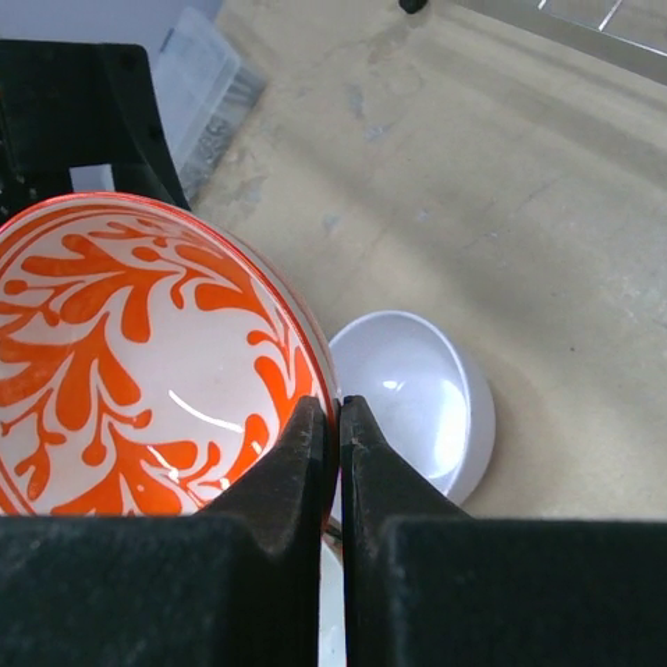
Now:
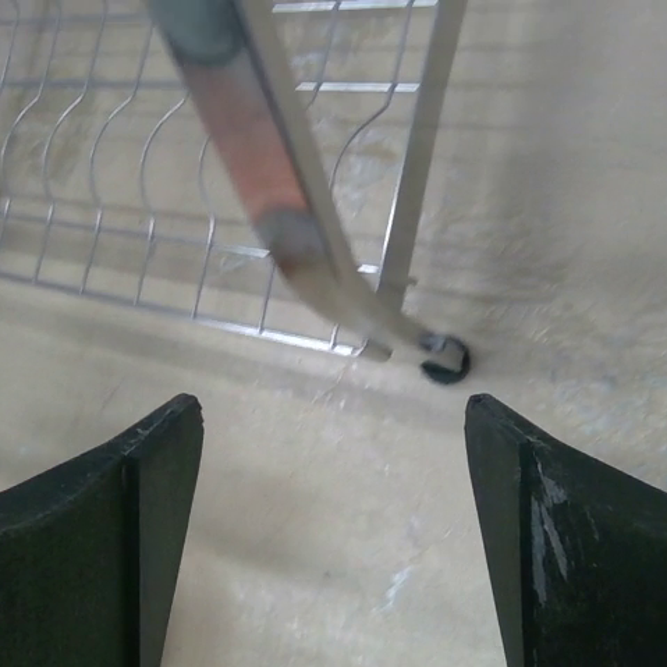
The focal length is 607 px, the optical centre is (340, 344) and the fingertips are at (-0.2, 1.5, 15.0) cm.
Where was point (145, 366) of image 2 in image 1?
[600, 168]
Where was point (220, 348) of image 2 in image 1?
out of view
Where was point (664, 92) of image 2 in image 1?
out of view
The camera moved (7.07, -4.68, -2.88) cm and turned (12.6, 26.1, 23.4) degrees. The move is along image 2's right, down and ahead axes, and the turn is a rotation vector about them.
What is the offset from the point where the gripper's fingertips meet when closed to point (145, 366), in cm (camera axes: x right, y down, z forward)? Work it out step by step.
Same point in image 1: (600, 168)
Lens distortion: small
Without the rotation = (600, 168) rotated by (-12.6, -26.1, -23.4) degrees = (256, 285)
Parallax in x = 256 - 145 = 111 px
Pixels from centre = 256 - 340 = -84 px
Depth = (focal length * move right - pixels from centre * move ahead) / parallax = (607 * 7.07 - (-84) * (-2.88)) / 111 = (4291.49 - 241.92) / 111 = 4049.57 / 111 = 36.5 cm
Right of the camera = (x - centre x) * depth / focal length = (145 - 340) * 36.5 / 607 = -11.7 cm
Down from the camera = (y - centre y) * depth / focal length = (366 - 344) * 36.5 / 607 = 1.3 cm
From the fingertips = (right, down, depth) - fingertips = (-11.7, 1.3, 36.5) - (-0.2, 1.5, 15.0) = (-11.5, -0.2, 21.5) cm
Between the fingers? no
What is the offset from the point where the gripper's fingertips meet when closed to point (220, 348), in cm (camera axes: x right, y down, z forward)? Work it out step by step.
Same point in image 1: out of view, so can't triangulate
Estimated depth ~ 33.9 cm
Right of the camera = (x - centre x) * depth / focal length = (220 - 340) * 33.9 / 607 = -6.7 cm
Down from the camera = (y - centre y) * depth / focal length = (348 - 344) * 33.9 / 607 = 0.2 cm
From the fingertips = (right, down, depth) - fingertips = (-6.7, 0.2, 33.9) - (-0.2, 1.5, 15.0) = (-6.5, -1.3, 18.9) cm
Between the fingers? no
